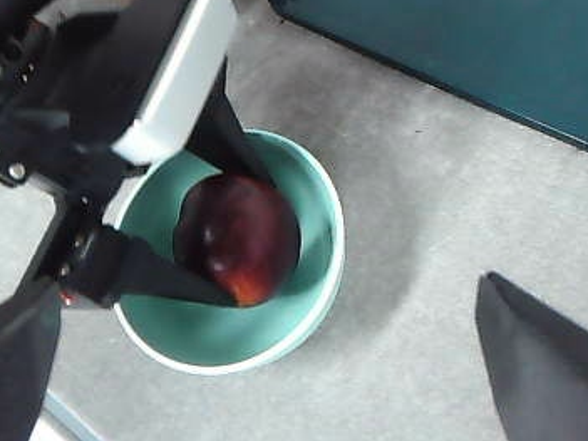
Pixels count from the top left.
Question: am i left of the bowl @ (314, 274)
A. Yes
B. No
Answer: A

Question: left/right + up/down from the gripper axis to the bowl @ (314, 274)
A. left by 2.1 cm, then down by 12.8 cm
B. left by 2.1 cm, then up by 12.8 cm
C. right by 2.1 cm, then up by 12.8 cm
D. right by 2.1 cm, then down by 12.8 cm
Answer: D

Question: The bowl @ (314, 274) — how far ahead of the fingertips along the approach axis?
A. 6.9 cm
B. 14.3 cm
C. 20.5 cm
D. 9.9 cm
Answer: C

